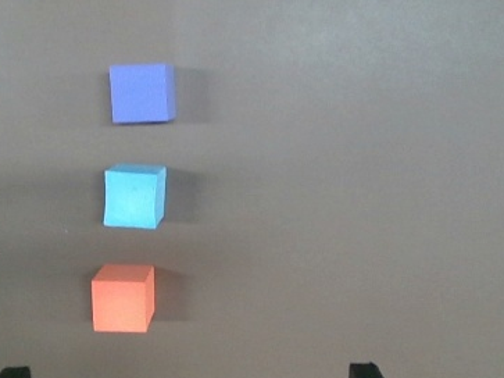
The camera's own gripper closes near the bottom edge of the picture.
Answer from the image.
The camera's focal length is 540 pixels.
How far across, left or right, is the blue block at (142, 89) from the jaws? No need to be exact.
76 mm to the left.
Robot, how far up or down in your own frame do you need to shift to line up with the blue block at (142, 89)? No need to be exact.
106 mm up.
Robot, how far forward along the approach axis is the blue block at (142, 89) from your fingertips? No need to be exact.
Approx. 426 mm.
